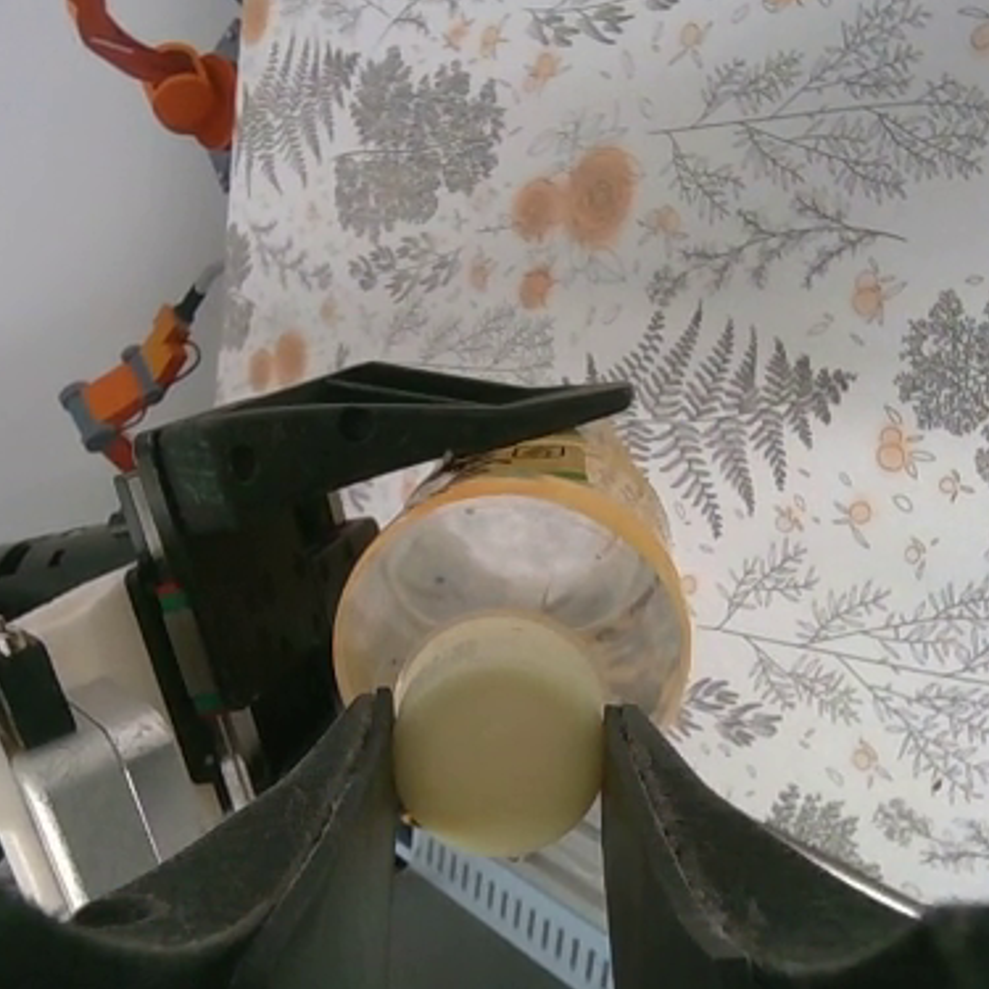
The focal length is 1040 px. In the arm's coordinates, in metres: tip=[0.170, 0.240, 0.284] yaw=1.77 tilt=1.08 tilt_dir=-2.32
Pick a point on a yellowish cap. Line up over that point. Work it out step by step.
Yellowish cap: pixel (494, 734)
Where the gripper would land: (673, 688)
Error right in the picture ≈ 0.008 m, after correcting for the viewing angle (in raw pixels, the point is left of the landing spot)
Error up in the picture ≈ -0.001 m
Picture right, in the arm's axes = (cos(yaw), sin(yaw)) = (cos(1.77), sin(1.77)) = (-0.198, 0.980)
Picture up, in the arm's axes = (-sin(yaw), cos(yaw)) = (-0.980, -0.198)
Move = error right · picture right + error up · picture up = 0.008 · (-0.198, 0.980) + (-0.001) · (-0.980, -0.198) = (-0.001, 0.008) m
New position = tip + move = (0.170, 0.240) + (-0.001, 0.008) = (0.169, 0.248) m
Distance to move = √((-0.001)² + 0.008²) = 0.008 m
Already lined up (within 0.02 m)? 0.008 < 0.02, so yes
